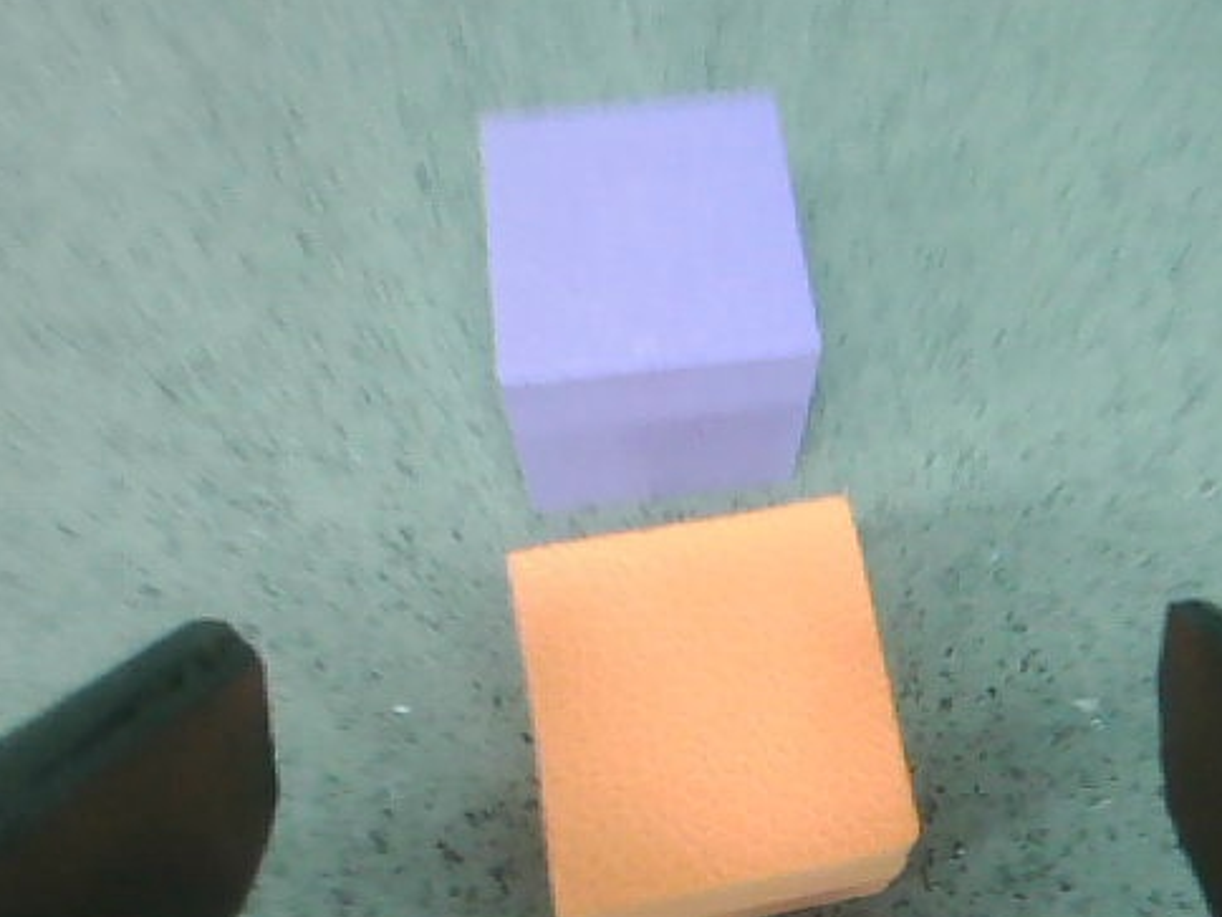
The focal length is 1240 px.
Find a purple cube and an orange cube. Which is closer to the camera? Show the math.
Purple cube: pixel (647, 281), depth ~ 21.7 cm
Orange cube: pixel (710, 721), depth ~ 18.3 cm
Comparison: 18.3 < 21.7
Closer: orange cube
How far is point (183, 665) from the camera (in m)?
0.10
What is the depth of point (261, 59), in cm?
31.0
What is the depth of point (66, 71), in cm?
30.6
